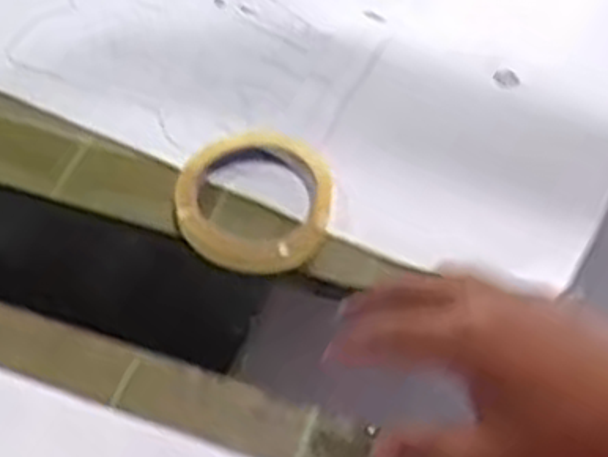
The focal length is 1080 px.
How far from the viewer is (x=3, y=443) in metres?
0.543

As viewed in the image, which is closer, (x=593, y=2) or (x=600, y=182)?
(x=600, y=182)

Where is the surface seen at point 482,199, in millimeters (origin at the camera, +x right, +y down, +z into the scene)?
(108, -18, 667)

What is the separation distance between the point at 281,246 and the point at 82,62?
208 millimetres

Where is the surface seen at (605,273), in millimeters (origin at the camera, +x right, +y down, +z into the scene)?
(456, 67, 1691)

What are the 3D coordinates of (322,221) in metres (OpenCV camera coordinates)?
(0.011, -0.004, 0.654)

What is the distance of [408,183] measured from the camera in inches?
26.62

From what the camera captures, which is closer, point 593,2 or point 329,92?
point 329,92

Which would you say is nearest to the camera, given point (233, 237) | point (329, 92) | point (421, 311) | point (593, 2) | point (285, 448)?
point (421, 311)

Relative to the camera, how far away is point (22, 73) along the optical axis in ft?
2.400

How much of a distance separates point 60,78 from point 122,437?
0.930ft

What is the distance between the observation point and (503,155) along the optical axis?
67.6cm

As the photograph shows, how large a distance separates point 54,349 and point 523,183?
0.970ft

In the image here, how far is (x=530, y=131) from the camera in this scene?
2.245 ft

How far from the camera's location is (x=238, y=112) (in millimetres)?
699

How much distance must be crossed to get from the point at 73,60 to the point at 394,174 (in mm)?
238

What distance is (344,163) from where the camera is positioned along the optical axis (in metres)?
0.681

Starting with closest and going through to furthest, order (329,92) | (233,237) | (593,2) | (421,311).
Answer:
(421,311), (233,237), (329,92), (593,2)

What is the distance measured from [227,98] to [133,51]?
0.283 ft

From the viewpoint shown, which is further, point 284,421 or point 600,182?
point 600,182

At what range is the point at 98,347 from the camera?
58.3 centimetres

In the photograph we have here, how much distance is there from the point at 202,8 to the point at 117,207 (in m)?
0.180

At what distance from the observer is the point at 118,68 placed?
2.409 feet
